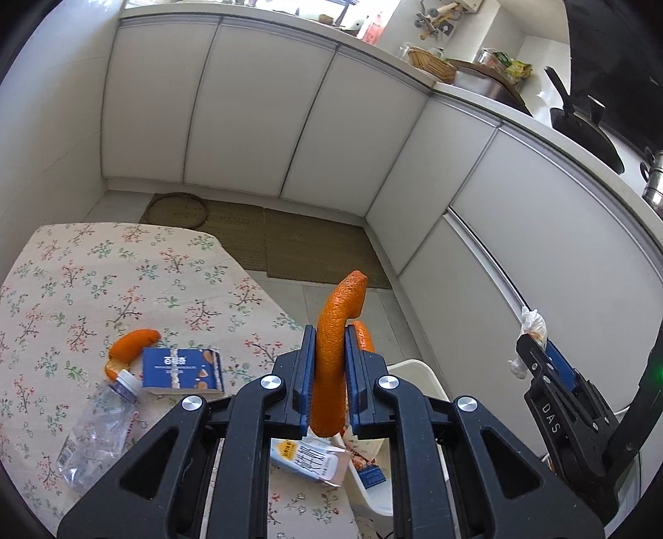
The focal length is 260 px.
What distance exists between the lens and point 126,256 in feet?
1.065

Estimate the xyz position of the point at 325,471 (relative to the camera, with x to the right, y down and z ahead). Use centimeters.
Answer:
(-0.7, 22.2, 22.0)

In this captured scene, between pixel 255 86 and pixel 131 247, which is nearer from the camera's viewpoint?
pixel 131 247

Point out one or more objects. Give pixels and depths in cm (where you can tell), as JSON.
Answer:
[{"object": "wrapper", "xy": [309, 456], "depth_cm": 23.2}, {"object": "woven mat", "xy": [265, 241], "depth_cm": 91.0}, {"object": "clear plastic bottle", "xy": [97, 431]}, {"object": "blue carton", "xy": [180, 369], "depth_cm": 25.2}, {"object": "orange peel", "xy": [336, 340], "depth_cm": 10.6}, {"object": "white bin", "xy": [419, 373], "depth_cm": 42.3}]

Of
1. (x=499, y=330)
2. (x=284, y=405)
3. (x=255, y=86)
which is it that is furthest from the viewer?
(x=255, y=86)

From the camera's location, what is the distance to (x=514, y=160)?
480 millimetres

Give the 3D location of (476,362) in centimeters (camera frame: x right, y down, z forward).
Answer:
(36.8, 23.3, 54.6)

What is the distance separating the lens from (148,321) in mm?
284

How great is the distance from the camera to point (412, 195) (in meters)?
0.866

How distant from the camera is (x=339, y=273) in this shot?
3.084 ft

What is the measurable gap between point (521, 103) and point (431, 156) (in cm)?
40.7

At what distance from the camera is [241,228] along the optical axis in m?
0.908

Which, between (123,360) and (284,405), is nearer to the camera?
(284,405)

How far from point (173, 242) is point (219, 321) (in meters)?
0.180

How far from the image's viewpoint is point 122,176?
0.711m

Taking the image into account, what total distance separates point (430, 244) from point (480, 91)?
556 millimetres

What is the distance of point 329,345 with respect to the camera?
0.344 ft

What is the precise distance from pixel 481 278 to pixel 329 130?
27.67 inches
